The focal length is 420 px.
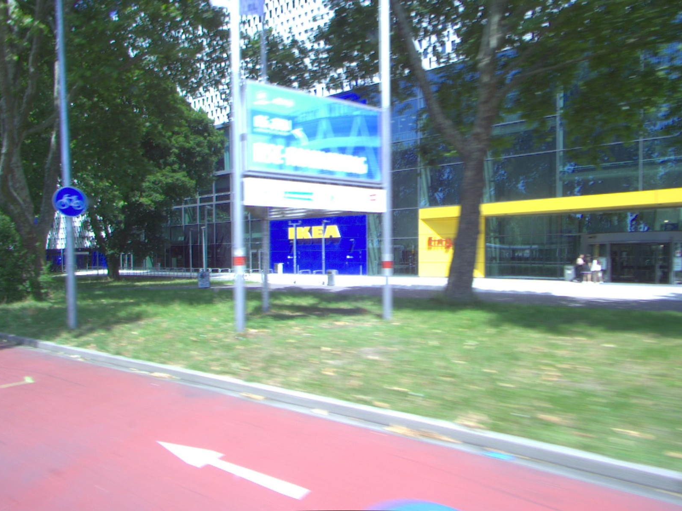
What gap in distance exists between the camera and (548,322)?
8.56 m

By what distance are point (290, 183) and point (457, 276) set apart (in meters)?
6.12

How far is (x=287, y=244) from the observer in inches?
1565

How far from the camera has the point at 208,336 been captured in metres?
7.16

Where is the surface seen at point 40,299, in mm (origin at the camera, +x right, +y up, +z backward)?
(-9589, -1353, -13468)

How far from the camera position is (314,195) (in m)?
8.01

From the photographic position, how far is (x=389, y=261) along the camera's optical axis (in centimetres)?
920

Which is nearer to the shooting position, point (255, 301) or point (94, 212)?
point (255, 301)

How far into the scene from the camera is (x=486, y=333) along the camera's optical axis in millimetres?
7361

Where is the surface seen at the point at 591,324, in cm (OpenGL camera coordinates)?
(502, -133, -830)

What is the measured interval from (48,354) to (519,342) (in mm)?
7757

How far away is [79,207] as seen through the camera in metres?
8.72

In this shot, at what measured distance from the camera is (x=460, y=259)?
1177 cm

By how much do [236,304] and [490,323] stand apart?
23.1ft

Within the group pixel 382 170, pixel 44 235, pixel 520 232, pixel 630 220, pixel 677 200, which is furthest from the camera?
pixel 520 232

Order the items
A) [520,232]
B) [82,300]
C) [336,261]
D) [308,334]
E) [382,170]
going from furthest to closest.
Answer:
[336,261] → [520,232] → [82,300] → [382,170] → [308,334]

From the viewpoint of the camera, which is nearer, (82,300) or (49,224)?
(82,300)

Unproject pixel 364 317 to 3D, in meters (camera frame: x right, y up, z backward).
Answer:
(0.52, -1.34, -9.32)

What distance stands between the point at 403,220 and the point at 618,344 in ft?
158

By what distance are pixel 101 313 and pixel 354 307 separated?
6.27 meters

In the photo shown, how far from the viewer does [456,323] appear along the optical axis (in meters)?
8.48

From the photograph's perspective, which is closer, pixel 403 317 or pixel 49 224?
pixel 403 317

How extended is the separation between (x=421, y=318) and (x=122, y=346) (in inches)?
226
